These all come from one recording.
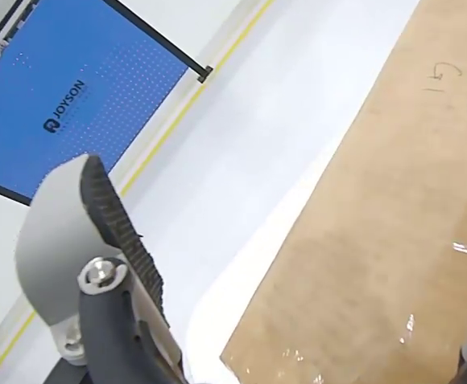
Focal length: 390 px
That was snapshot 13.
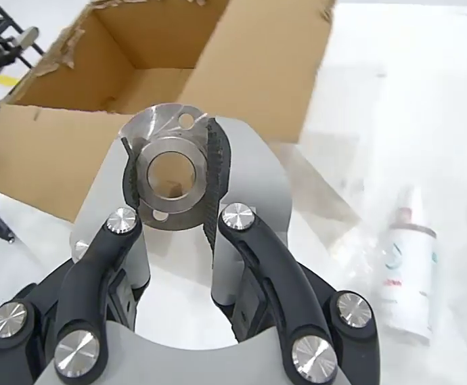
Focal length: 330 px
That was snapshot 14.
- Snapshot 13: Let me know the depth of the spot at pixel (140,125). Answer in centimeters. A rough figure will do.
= 291
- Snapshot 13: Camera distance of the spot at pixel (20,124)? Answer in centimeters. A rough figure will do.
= 266
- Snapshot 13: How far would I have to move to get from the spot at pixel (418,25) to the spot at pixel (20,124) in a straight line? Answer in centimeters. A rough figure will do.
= 288
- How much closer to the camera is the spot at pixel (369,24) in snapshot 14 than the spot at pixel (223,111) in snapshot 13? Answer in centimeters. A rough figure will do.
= 187
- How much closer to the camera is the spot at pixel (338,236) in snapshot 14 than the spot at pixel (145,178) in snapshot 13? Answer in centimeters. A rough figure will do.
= 236
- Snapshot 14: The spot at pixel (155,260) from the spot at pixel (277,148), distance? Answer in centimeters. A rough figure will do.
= 21
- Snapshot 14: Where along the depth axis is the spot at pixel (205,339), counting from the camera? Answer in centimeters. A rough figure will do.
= 36
